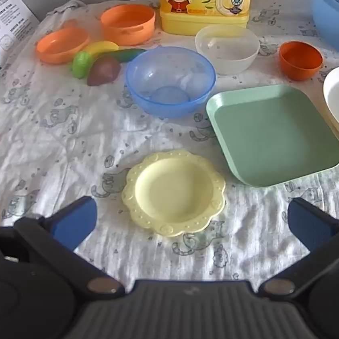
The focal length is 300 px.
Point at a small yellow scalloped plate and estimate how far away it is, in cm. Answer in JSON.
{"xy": [174, 192], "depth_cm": 28.8}
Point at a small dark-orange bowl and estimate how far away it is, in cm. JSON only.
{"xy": [300, 59], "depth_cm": 42.2}
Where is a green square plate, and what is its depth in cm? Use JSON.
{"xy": [272, 132], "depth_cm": 34.5}
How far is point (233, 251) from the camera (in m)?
0.247
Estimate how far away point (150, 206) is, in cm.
27.6
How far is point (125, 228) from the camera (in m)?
0.262
